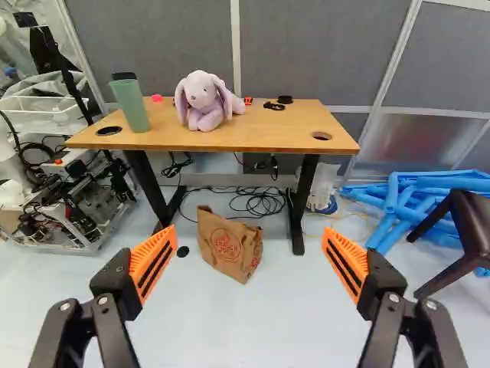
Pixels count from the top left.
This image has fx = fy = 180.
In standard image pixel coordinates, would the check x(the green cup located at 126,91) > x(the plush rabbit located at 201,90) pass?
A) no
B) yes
A) no
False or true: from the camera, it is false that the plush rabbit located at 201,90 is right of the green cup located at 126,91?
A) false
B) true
A) false
